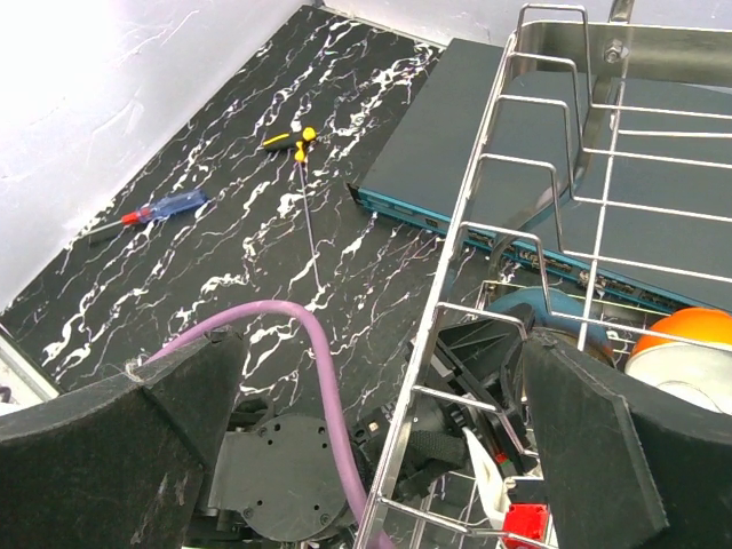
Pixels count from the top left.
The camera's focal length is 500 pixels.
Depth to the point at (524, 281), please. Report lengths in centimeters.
56.5 cm
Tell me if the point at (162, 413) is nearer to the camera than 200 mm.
yes
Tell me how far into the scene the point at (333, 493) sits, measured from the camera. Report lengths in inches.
9.0 in
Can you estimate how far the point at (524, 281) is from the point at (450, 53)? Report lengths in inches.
13.9 in
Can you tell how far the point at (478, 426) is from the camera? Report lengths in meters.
0.269 m
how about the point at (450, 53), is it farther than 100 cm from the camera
no
